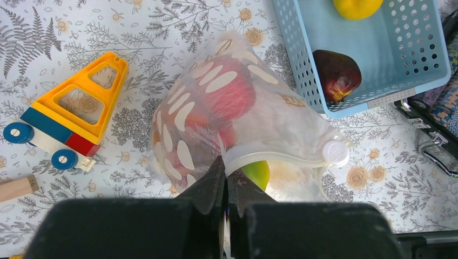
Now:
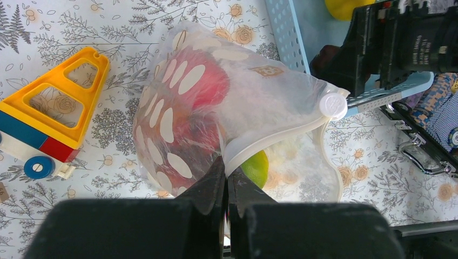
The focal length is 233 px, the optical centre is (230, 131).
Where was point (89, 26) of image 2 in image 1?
[111, 34]
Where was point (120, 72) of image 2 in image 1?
[137, 74]
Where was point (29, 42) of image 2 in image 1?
[60, 49]
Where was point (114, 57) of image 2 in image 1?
[132, 61]
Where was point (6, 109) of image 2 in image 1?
[39, 108]
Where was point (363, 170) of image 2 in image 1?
[380, 171]
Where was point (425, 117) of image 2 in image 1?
[445, 115]
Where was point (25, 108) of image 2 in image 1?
[55, 107]
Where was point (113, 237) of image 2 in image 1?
on the gripper
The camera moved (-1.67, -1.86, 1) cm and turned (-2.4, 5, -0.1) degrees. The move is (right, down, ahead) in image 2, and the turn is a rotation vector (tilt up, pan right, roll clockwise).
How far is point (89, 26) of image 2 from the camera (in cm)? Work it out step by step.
Same point in image 1: (111, 34)
Lens distortion: small
Corrected for the turn = (111, 34) rotated by (2.4, -5, 0.1) degrees = (82, 17)
Shift in y = 17 − 26 = -9 px, too small to triangulate
Depth ≈ 31.9 cm
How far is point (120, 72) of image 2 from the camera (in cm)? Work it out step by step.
Same point in image 1: (137, 74)
Lens distortion: small
Corrected for the turn = (137, 74) rotated by (2.4, -5, 0.1) degrees = (111, 61)
Shift in y = 61 − 72 = -11 px
Pixels from centre = 61 − 131 = -70 px
Depth = (focal length × move down − pixels from centre × move ahead) ÷ shift = (233 × (-1.86) − (-70) × 1) ÷ (-11) = (-433.38 − (-70)) ÷ (-11) = -363.38 ÷ (-11) = 33.0 cm
